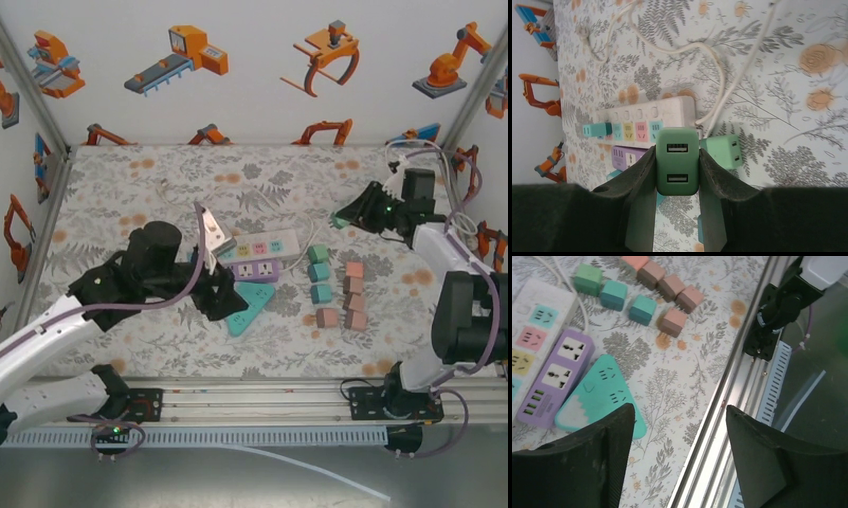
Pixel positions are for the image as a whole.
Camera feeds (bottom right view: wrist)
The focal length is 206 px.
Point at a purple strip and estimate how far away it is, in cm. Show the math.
Location: (556, 374)
Edge pixels: (532, 424), (583, 334)
Apparent span = √((583 − 532)² + (424 − 334)²) = 103 px
Actual span ≈ 15.7 cm
Depth = focal length × actual span ÷ apparent span = 206 × 15.7 ÷ 103 = 31.4 cm
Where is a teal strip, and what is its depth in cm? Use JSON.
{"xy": [599, 405], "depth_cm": 31.5}
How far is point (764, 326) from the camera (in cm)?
46.0
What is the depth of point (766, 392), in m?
0.444
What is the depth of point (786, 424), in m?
0.439
